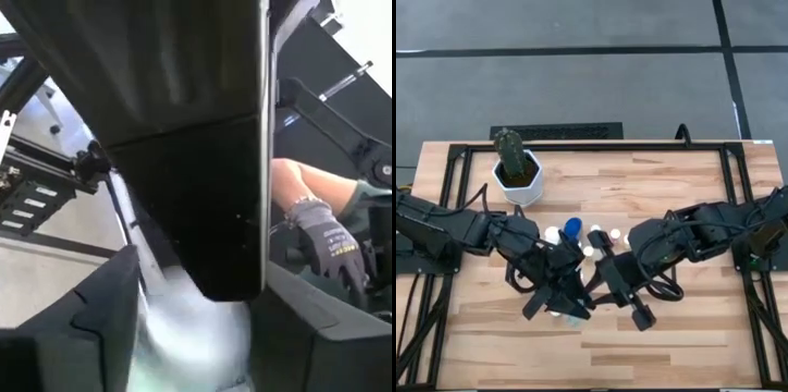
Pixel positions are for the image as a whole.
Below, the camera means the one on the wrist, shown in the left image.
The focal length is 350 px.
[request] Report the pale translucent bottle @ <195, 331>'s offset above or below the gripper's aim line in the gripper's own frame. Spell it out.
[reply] Down by nine millimetres.
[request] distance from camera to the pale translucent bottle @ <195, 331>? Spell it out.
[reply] Ninety-two millimetres.
